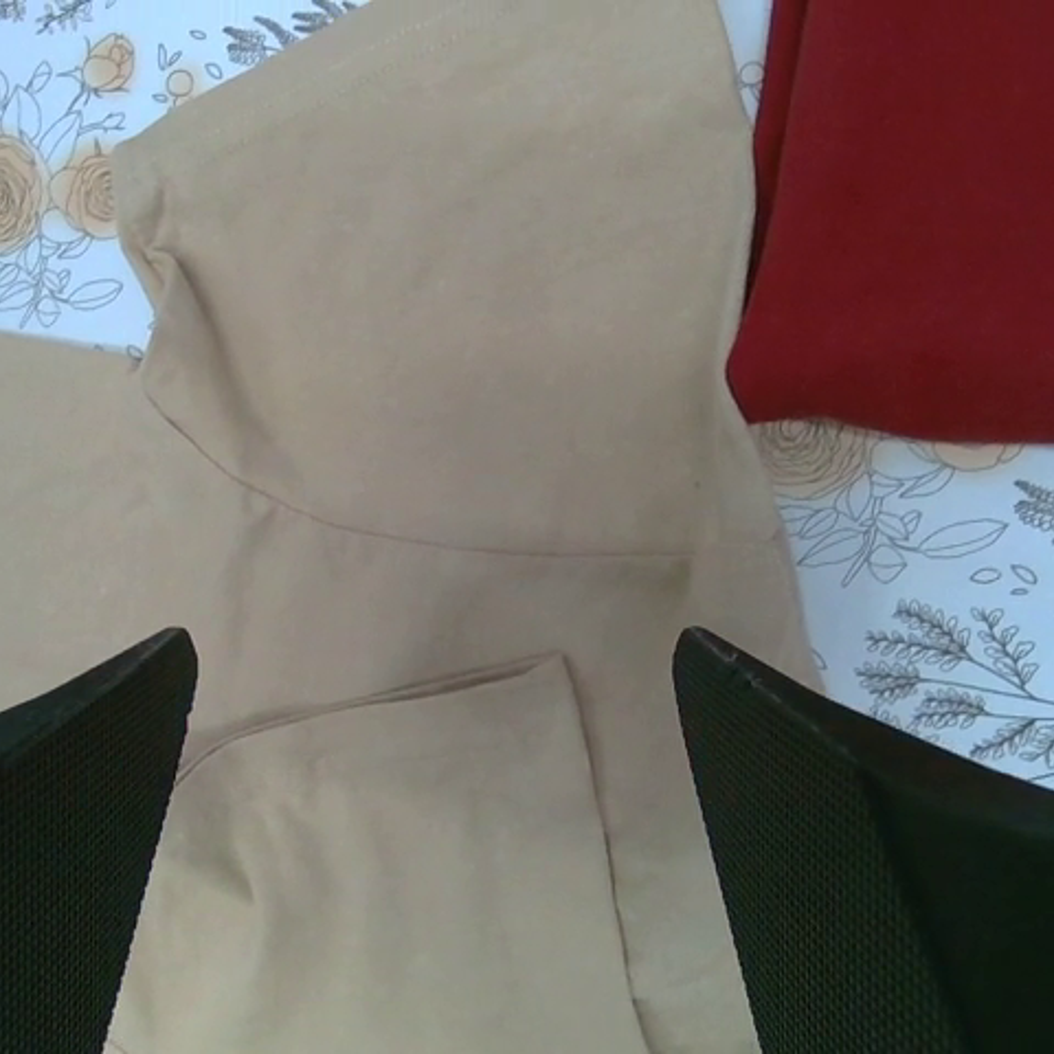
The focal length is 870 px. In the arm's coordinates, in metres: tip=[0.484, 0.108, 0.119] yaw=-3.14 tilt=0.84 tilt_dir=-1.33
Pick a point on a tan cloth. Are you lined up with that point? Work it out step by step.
Tan cloth: at (431, 477)
Where the gripper would land, going straight down: (530, 580)
Error right in the image ≈ -0.029 m
Error up in the image ≈ 0.030 m
Image right, in the arm's axes = (cos(yaw), sin(yaw)) = (cos(-3.14), sin(-3.14)) = (-1.000, -0.002)
Image up, in the arm's axes = (-sin(yaw), cos(yaw)) = (0.002, -1.000)
Move = error right × image right + error up × image up = -0.029 × (-1.000, -0.002) + 0.030 × (0.002, -1.000) = (0.029, -0.030) m
Goal = tip + move = (0.484, 0.108) + (0.029, -0.030) = (0.513, 0.078) m
Distance to move = √(0.029² + (-0.030)²) = 0.042 m
Lined up (within 0.02 m)? 0.042 ≥ 0.02, so no
